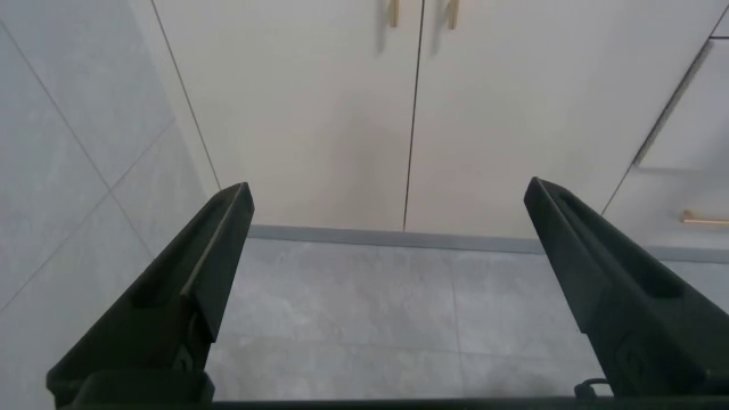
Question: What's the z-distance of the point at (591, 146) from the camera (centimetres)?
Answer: 68.5 cm

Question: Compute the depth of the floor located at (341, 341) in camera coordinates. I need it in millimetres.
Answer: 825 mm

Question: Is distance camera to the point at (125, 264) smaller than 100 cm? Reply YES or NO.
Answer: YES

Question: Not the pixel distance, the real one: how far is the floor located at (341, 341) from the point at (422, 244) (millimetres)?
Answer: 333 mm

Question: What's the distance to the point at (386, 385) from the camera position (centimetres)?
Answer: 75.7 cm

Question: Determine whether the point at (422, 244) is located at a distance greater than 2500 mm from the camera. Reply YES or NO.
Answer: NO

